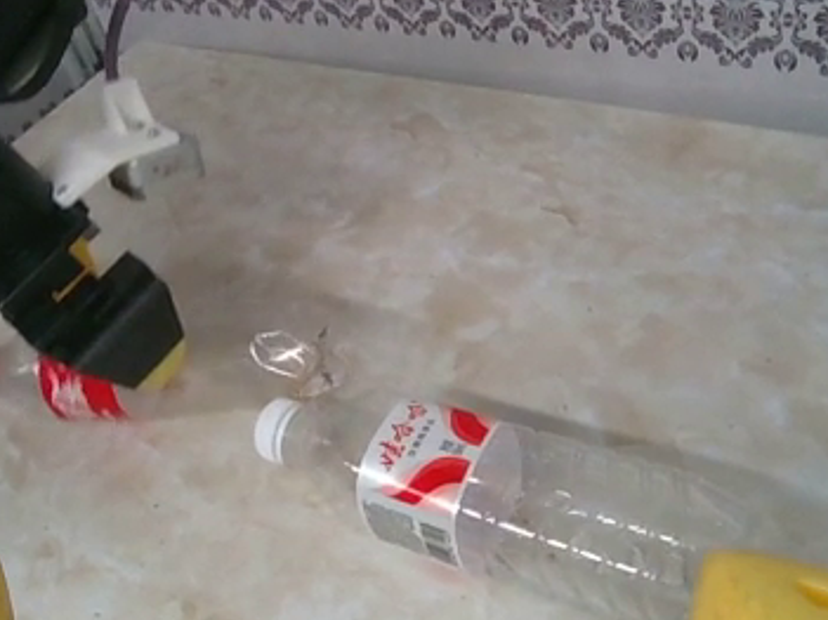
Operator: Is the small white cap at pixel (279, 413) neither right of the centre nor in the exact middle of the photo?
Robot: yes
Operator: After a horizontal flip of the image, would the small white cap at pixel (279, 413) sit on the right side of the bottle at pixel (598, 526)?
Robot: yes
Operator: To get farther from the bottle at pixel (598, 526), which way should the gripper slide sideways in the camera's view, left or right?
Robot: left
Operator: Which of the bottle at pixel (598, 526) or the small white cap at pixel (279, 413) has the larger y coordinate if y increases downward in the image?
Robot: the bottle
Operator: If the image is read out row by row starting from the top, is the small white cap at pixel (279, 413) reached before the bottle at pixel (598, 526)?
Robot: yes
